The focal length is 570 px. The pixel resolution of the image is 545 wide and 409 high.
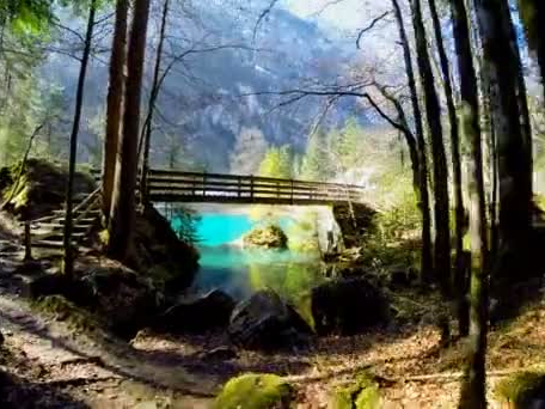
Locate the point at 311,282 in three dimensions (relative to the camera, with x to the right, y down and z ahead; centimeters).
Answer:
(107, 216, 1583)

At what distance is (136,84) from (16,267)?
4.19 meters

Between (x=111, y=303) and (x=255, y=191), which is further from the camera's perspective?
(x=255, y=191)

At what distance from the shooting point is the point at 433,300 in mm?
9859

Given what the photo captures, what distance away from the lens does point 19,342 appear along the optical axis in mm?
6707

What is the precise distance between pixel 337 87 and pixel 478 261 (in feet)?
24.2

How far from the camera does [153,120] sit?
16599 mm

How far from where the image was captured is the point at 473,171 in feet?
12.8

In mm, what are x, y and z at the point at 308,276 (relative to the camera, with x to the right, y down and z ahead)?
(1080, 2155, 17085)

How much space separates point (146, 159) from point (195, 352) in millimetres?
8331

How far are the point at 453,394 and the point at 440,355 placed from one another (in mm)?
1745

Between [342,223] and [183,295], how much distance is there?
27.2ft

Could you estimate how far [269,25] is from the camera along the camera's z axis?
29.0 ft

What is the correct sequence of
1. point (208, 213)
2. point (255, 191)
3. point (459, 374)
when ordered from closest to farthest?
point (459, 374) < point (255, 191) < point (208, 213)

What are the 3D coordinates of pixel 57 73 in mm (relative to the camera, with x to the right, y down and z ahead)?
(-23747, -14497, 61982)

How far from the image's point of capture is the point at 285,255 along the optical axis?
82.3 feet

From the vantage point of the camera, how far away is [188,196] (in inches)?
653

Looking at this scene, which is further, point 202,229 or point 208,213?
point 208,213

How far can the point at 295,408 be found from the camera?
4681 mm

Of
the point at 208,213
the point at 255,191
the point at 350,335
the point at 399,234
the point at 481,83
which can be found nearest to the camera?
the point at 350,335

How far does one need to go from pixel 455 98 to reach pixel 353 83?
3742 mm

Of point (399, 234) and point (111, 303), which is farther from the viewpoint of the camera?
point (399, 234)

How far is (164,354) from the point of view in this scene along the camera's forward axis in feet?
25.8
